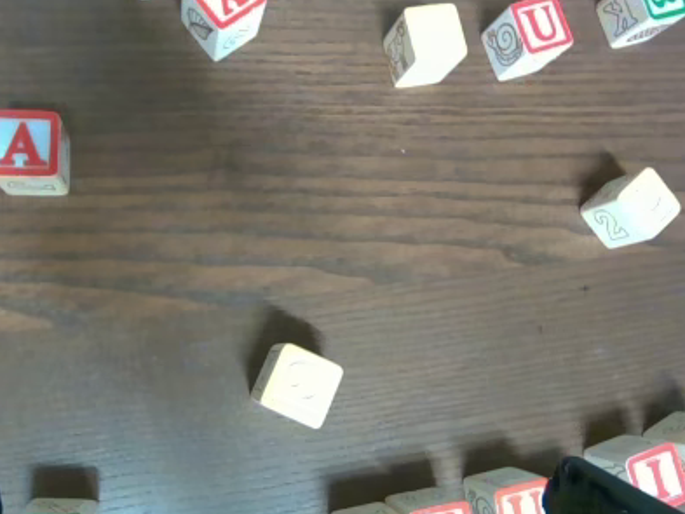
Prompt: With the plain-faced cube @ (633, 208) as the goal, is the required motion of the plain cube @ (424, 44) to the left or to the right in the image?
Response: right

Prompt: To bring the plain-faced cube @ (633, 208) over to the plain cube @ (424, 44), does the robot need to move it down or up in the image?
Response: up

